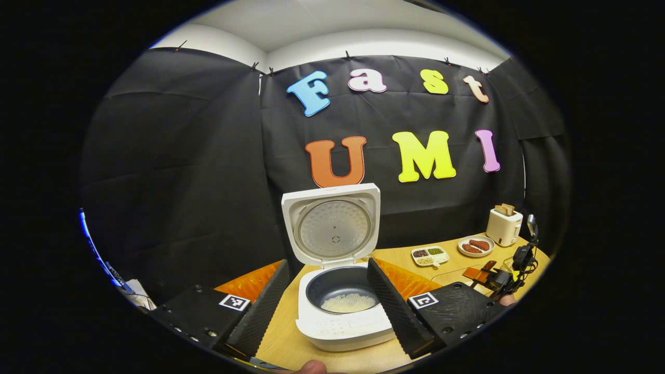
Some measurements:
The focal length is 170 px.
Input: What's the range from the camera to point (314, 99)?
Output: The camera is 82.0 cm from point (314, 99).
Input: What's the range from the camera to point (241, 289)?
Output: The camera is 8.0 cm from point (241, 289).
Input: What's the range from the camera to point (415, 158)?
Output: The camera is 73.4 cm from point (415, 158).
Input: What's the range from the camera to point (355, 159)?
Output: The camera is 80.2 cm from point (355, 159).
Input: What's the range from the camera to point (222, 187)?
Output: The camera is 62.6 cm from point (222, 187).
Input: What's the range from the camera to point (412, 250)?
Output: The camera is 64.1 cm from point (412, 250).
